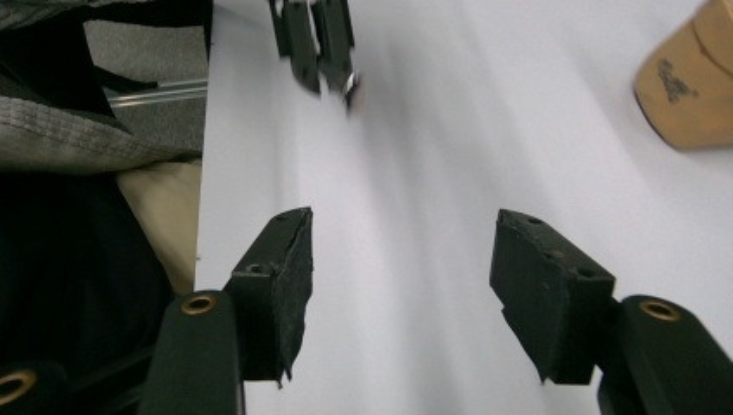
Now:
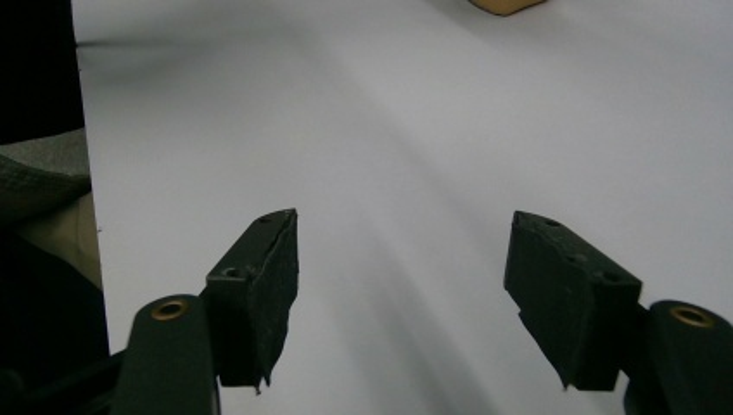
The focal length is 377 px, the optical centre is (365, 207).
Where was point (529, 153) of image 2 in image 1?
hidden
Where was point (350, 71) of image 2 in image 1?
[484, 156]
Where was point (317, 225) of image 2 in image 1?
[405, 345]
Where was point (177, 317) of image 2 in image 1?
on the gripper
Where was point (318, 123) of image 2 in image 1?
[436, 214]
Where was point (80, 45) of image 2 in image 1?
[215, 9]
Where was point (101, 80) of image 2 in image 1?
[229, 58]
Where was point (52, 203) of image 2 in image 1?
[152, 156]
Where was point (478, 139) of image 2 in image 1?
hidden
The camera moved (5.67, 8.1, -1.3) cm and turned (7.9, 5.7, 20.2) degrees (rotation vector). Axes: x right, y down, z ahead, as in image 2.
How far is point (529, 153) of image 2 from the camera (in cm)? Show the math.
Match in image 1: hidden, so can't triangulate
Estimated depth ≈ 21.1 cm
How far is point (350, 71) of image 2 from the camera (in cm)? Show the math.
Match in image 1: (484, 156)
Lens distortion: small
With the camera's turn undone = (484, 156) rotated by (-7.9, -5.7, -20.2) degrees = (428, 178)
Disparity in y = 178 − 71 = 107 px
Pixels from centre = 178 − 207 = -29 px
Depth = (focal length × move down − pixels from centre × move ahead) ÷ disparity = (377 × 8.1 − (-29) × (-1.3)) ÷ 107 = (3053.7 − 37.7) ÷ 107 = 3016 ÷ 107 = 28.2 cm
